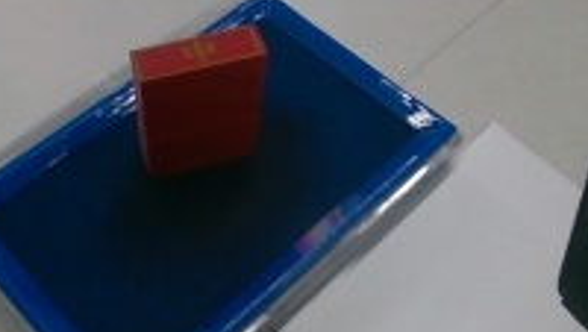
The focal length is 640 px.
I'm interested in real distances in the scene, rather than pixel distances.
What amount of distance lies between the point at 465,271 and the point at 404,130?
1.82 inches

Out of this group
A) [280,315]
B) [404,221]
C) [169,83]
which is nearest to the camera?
[169,83]

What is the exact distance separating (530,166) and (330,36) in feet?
0.255

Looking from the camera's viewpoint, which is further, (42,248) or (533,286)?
(533,286)

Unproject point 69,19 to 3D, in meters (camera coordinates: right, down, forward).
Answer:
(-0.074, -0.048, 0.206)

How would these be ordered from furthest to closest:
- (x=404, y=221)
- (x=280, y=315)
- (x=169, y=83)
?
1. (x=404, y=221)
2. (x=280, y=315)
3. (x=169, y=83)

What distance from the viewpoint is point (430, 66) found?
0.241 metres

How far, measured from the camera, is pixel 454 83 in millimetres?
237

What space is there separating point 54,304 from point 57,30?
94 millimetres

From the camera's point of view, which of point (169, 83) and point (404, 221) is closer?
point (169, 83)

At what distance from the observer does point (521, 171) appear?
219 mm

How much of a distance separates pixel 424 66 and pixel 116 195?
12.3 centimetres

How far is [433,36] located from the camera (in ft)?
0.818

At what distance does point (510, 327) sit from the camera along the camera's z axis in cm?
18.7

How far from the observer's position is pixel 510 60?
247mm

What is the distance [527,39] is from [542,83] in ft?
0.070

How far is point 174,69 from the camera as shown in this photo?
0.152 m

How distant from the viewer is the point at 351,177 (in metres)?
0.192

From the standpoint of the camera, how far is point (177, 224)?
175 mm

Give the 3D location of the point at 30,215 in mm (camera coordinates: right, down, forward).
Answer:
(-74, 14, 171)

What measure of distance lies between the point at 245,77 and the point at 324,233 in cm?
4.9

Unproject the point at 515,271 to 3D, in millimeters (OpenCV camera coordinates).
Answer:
(65, 32, 197)

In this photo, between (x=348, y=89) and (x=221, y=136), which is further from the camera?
(x=348, y=89)
